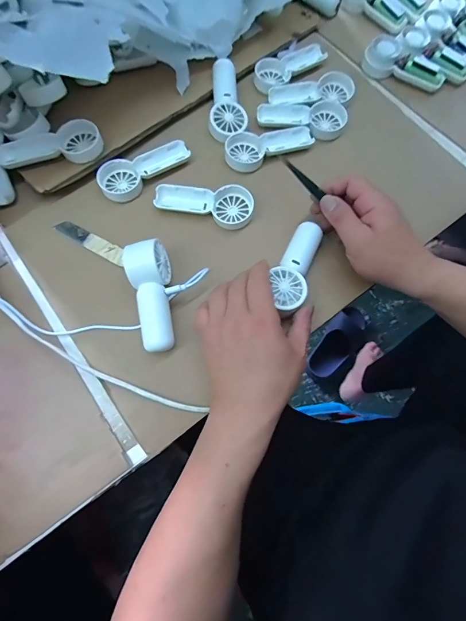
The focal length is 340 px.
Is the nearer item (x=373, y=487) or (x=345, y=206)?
(x=373, y=487)

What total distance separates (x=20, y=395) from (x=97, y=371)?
0.244 ft

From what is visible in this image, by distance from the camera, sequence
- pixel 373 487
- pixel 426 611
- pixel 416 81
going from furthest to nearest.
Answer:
pixel 416 81 > pixel 373 487 > pixel 426 611

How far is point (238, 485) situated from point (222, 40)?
49.4 cm

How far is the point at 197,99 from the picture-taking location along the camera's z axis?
434 mm

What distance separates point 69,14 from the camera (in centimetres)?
34.1

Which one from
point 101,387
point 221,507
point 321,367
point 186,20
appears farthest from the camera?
point 321,367

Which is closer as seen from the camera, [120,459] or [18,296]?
[120,459]

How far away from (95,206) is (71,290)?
0.103 meters

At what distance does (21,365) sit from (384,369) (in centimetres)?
78.8

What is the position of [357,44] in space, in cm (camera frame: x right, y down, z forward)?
(17.9, -38.1, 48.6)

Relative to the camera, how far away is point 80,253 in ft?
1.229

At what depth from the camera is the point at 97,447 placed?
31.6 centimetres

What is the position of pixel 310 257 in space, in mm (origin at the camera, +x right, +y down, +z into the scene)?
(82, -56, 359)

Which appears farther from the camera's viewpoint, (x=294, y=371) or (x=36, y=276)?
(x=36, y=276)

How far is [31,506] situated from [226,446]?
0.601 ft

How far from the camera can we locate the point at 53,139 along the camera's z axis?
1.265 feet

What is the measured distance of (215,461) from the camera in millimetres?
271

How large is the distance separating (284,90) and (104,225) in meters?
0.293

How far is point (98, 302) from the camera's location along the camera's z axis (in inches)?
14.20

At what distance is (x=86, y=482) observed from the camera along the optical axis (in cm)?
30.7

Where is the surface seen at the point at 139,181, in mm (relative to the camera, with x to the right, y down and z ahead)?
(-109, -151, 396)

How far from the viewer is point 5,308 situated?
1.100ft
